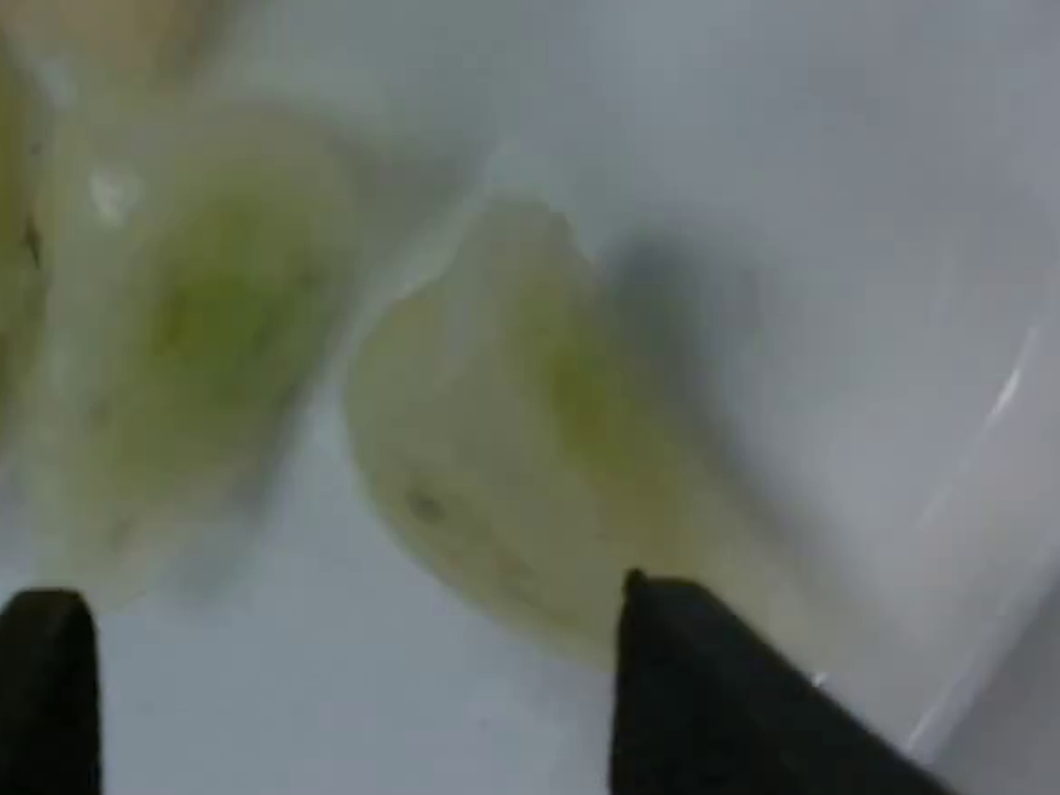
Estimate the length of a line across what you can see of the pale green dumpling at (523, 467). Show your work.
Physical size ≈ 3.0 cm
Opposite edges: (402, 543), (654, 387)
Size in the image = √((654 − 402)² + (543 − 387)²) = 296 px
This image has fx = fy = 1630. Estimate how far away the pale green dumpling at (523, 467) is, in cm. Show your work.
Depth = focal length × physical size ÷ size in the image = 1630 × 3.0 ÷ 296 = 16.5 cm
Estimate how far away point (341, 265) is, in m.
0.16
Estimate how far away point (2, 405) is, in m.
0.17
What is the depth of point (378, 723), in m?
0.17
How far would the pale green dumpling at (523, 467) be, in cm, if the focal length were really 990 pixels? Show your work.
Depth = focal length × physical size ÷ size in the image = 990 × 3.0 ÷ 296 = 10.0 cm
